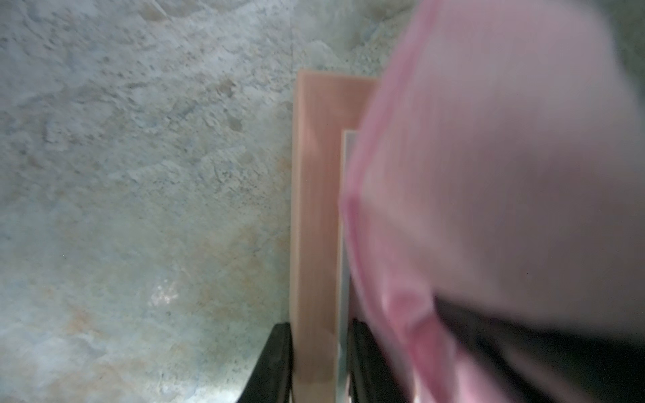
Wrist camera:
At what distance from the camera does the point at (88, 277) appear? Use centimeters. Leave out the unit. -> 9
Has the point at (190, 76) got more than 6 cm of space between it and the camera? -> Yes.
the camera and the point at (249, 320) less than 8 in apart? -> Yes.
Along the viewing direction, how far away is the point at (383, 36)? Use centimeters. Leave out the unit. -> 10
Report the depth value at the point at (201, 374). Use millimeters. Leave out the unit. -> 95
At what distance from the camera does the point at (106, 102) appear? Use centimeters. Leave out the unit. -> 8
